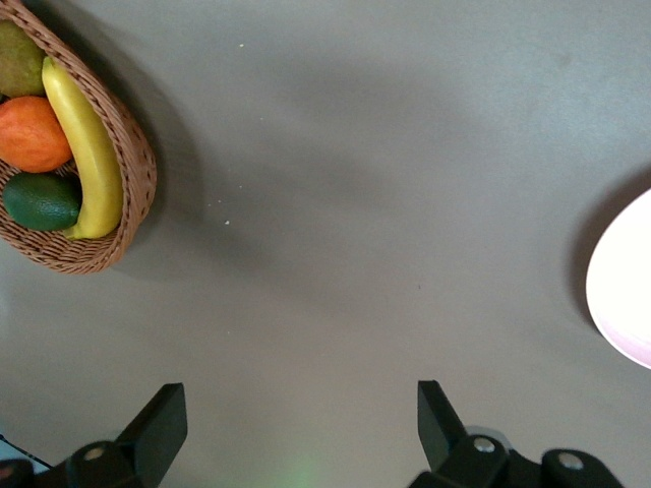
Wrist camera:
When the gripper slides sideways to push the green fruit near [42, 200], which side of the gripper leads, right or left, from the camera's view?
Left.
Of left or right, which half of the picture contains the green fruit near [42, 200]?
Left.
Tapping the banana on its left edge sends it which way, toward the centre or away from the centre of the image?
Toward the centre.
